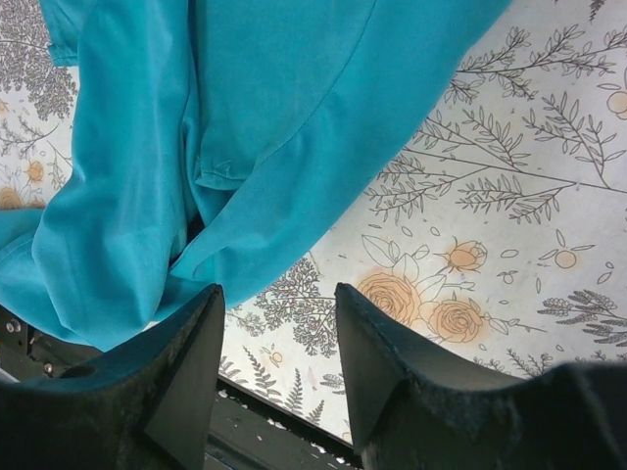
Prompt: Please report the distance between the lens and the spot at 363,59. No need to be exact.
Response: About 235 millimetres.

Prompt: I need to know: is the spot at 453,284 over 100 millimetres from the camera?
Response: Yes.

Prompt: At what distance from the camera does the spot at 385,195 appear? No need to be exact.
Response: About 251 millimetres.

